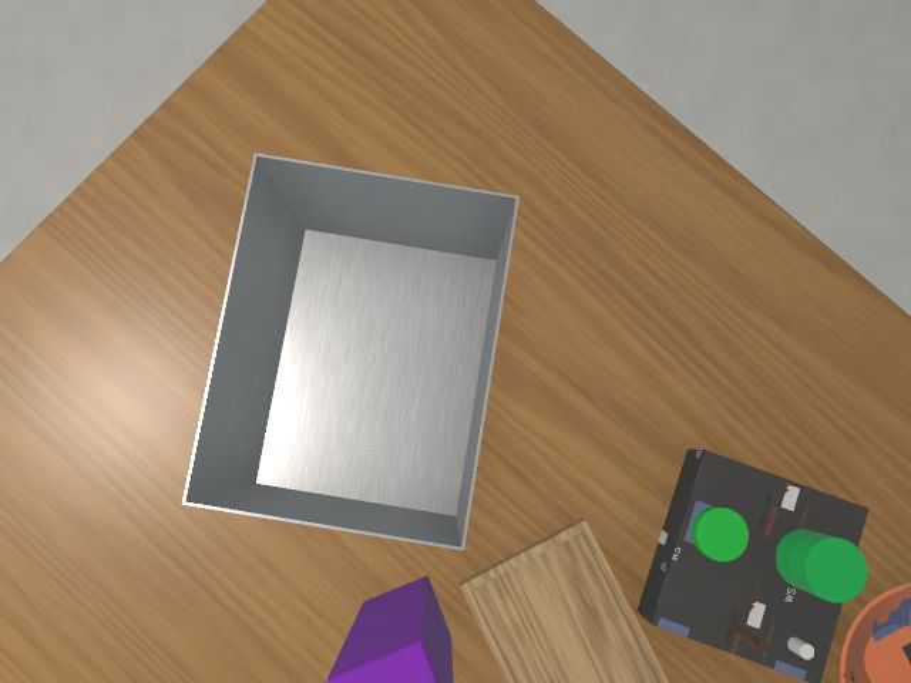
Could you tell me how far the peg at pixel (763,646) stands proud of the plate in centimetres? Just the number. 3.8
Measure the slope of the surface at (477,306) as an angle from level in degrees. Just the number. 0
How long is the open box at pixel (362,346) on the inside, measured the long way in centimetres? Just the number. 17.9
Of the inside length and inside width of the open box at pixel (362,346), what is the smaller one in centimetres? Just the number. 13.7
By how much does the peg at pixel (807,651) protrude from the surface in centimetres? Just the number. 1.6
